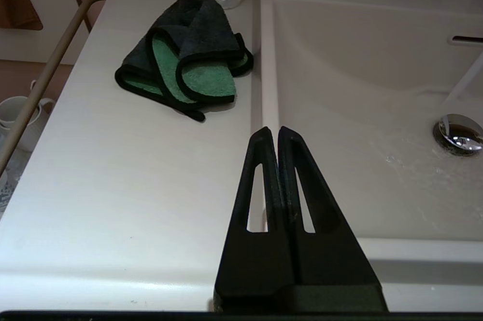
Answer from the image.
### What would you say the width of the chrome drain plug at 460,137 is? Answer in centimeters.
6.7

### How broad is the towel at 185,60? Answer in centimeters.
12.8

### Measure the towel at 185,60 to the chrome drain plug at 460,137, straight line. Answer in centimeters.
38.7

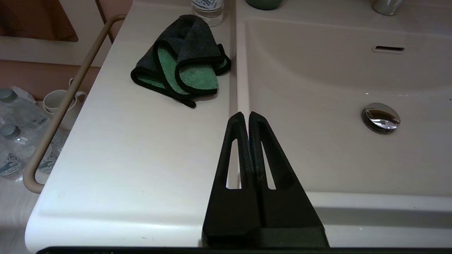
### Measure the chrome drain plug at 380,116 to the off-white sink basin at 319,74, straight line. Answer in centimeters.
14.3

